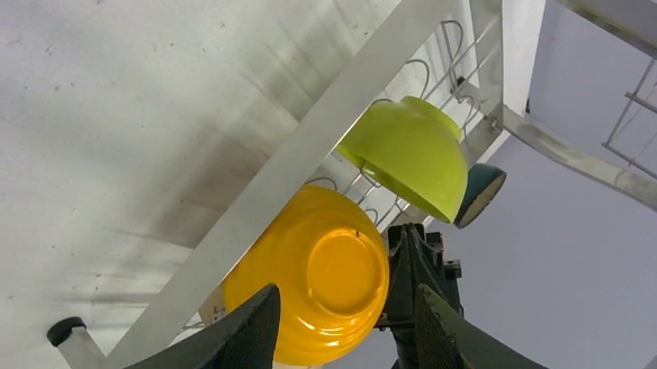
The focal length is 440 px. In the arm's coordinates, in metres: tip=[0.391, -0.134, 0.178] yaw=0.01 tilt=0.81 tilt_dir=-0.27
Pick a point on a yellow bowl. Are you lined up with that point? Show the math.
Yellow bowl: pixel (321, 250)
Going straight down, the gripper lands at: (94, 71)
Offset right in the image ≈ 0.039 m
Offset up in the image ≈ -0.087 m
Image right, in the arm's axes = (cos(yaw), sin(yaw)) = (cos(0.01), sin(0.01)) = (1.000, 0.010)
Image up, in the arm's axes = (-sin(yaw), cos(yaw)) = (-0.010, 1.000)
Move = offset right · image right + offset up · image up = 0.039 · (1.000, 0.010) + (-0.087) · (-0.010, 1.000) = (0.040, -0.087) m
Target = tip + move = (0.391, -0.134) + (0.040, -0.087) = (0.431, -0.221) m
Length of the move = √(0.040² + (-0.087)²) = 0.096 m
Lined up (within 0.02 m)? 0.096 ≥ 0.02, so no
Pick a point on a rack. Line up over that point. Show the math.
Rack: pixel (478, 101)
Going straight down, the gripper lands at: (94, 71)
Offset right in the image ≈ 0.313 m
Offset up in the image ≈ -0.189 m
Image right, in the arm's axes = (cos(yaw), sin(yaw)) = (cos(0.01), sin(0.01)) = (1.000, 0.010)
Image up, in the arm's axes = (-sin(yaw), cos(yaw)) = (-0.010, 1.000)
Move = offset right · image right + offset up · image up = 0.313 · (1.000, 0.010) + (-0.189) · (-0.010, 1.000) = (0.315, -0.186) m
Target = tip + move = (0.391, -0.134) + (0.315, -0.186) = (0.706, -0.320) m
Length of the move = √(0.315² + (-0.186)²) = 0.366 m
Lined up before the move (within 0.02 m)? 0.366 ≥ 0.02, so no
